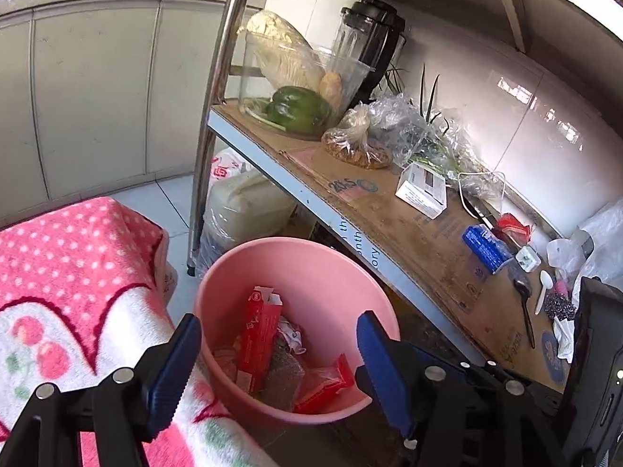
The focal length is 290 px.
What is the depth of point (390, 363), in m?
0.083
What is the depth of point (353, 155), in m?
0.426
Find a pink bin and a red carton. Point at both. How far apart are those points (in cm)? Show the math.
Pink bin: pixel (324, 290), depth ≈ 40.4 cm
Red carton: pixel (263, 307), depth ≈ 38.9 cm
Difference in the image plane ≈ 8.7 cm
Depth difference = 40.4 - 38.9 = 1.5 cm
Distance = √(difference in the image plane² + depth difference²) = √(8.7² + 1.5²) = 8.8 cm
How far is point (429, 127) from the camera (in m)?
0.454
